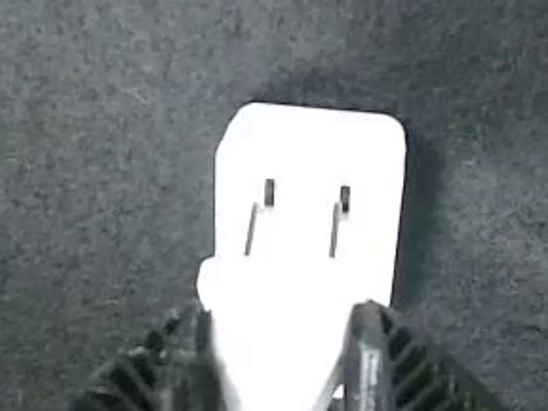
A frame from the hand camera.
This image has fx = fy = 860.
(1) Depth reading at the surface at (x=278, y=276) (meters)? A rough figure will do. Number only.
Solution: 0.13
(2) Depth reading at the surface at (x=269, y=204) (meters)? A rough figure will do. Number only.
Solution: 0.14
(3) Depth reading at the surface at (x=354, y=311) (meters)? A rough figure will do. Number only.
Solution: 0.13
(4) Depth reading at the surface at (x=444, y=360) (meters)? A rough figure will do. Number only.
Solution: 0.12
(5) Depth reading at the surface at (x=40, y=134) (meters)? A rough figure will do. Number only.
Solution: 0.16
(6) Depth reading at the surface at (x=39, y=37) (meters)? A rough figure will do. Number only.
Solution: 0.15
